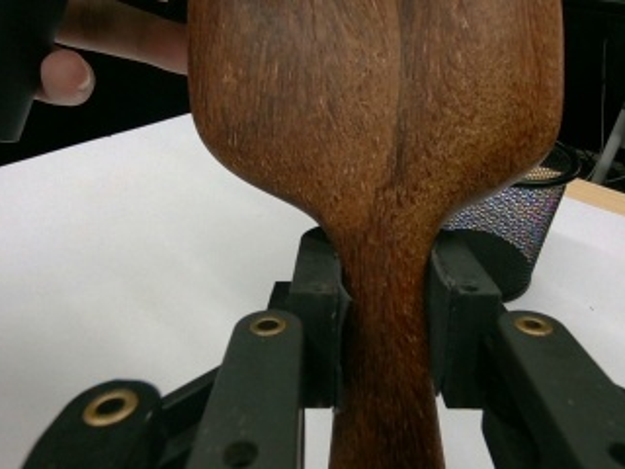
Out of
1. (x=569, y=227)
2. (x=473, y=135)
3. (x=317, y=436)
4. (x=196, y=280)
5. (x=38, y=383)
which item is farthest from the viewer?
(x=569, y=227)

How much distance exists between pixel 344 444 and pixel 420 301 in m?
0.029

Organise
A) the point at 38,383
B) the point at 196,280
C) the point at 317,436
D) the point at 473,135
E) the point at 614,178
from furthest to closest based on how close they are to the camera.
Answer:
the point at 614,178 > the point at 196,280 > the point at 38,383 > the point at 317,436 > the point at 473,135

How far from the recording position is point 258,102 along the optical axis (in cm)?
7.3

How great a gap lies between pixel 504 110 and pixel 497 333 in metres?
0.037

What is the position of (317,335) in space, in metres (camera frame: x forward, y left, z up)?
(0.069, -0.001, -0.016)

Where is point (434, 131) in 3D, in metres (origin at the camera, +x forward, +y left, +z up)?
(0.069, -0.020, 0.017)

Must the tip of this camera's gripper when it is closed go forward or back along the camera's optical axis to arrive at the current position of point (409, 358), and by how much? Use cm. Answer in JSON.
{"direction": "back", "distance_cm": 3.6}

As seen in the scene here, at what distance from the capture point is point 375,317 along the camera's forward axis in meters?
0.076

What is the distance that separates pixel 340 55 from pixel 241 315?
0.233 metres

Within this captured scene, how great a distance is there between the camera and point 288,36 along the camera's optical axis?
7.2 centimetres

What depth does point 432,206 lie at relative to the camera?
0.071 m

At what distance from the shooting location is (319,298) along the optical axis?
0.068 m

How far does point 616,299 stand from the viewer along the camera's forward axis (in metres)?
0.289

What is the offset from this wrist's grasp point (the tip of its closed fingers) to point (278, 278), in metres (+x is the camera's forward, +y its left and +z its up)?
(0.200, 0.041, -0.026)

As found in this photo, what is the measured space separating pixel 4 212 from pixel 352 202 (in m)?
0.413

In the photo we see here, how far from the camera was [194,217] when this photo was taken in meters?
0.375

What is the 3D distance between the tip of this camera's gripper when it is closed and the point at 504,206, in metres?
0.165

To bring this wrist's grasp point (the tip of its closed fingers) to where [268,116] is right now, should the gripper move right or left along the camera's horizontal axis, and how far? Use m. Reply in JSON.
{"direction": "left", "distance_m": 0.024}

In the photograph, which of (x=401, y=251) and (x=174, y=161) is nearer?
(x=401, y=251)

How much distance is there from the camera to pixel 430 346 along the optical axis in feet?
0.246

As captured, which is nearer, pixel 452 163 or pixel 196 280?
pixel 452 163

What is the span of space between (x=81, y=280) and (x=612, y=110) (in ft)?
6.192

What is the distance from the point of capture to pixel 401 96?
0.228ft

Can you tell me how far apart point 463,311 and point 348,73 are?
0.043 meters

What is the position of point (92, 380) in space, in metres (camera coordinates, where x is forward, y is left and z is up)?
(0.245, 0.122, -0.081)

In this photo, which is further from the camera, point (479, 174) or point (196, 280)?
point (196, 280)
